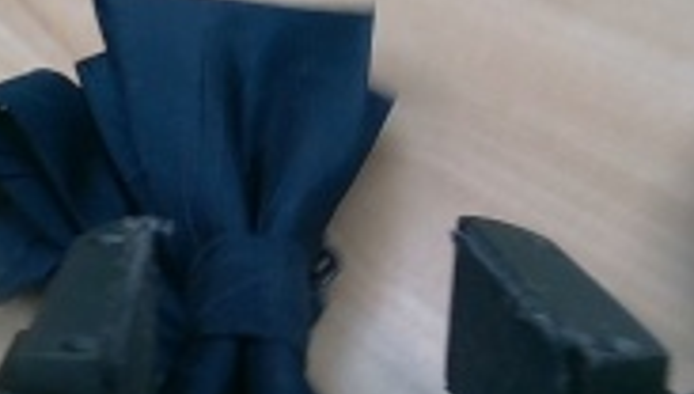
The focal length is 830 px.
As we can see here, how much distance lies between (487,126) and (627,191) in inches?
1.04

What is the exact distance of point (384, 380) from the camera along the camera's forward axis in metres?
0.123

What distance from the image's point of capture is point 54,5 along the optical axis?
0.194m

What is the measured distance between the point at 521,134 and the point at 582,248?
0.026 metres

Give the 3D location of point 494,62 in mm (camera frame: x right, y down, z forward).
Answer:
(27, -25, 161)

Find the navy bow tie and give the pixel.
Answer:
(237,145)

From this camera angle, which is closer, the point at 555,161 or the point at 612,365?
the point at 612,365

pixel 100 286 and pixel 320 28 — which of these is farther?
pixel 320 28

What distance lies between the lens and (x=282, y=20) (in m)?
0.144

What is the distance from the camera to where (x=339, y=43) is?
0.142 meters

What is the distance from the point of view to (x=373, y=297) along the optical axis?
132 millimetres

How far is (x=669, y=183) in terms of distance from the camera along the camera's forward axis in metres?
0.139

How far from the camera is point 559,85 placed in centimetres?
15.5

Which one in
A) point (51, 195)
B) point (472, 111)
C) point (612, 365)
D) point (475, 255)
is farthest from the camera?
point (472, 111)

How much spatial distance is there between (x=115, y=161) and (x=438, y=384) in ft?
0.199

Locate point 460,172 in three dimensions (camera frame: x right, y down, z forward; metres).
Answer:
(0.019, -0.004, 0.146)

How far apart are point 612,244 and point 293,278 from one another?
0.178 ft

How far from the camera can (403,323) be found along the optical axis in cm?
12.9
